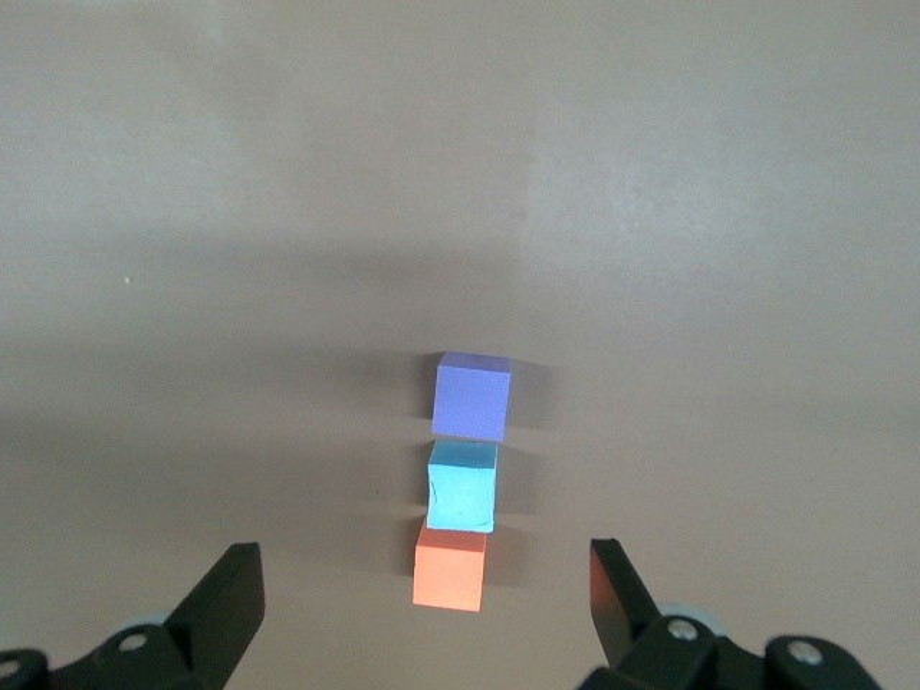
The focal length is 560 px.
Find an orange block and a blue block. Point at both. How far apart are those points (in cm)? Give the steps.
Orange block: at (449, 557), depth ≈ 49.4 cm
Blue block: at (475, 381), depth ≈ 45.7 cm
Gap in the image plane ≈ 16.0 cm
Depth gap = 49.4 − 45.7 = 3.7 cm
Straight-line distance = √(gap in the image plane² + depth gap²) = √(16.0² + 3.7²) = 16.4 cm
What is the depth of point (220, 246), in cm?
51.2
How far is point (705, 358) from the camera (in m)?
0.49
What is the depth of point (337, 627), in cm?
58.8
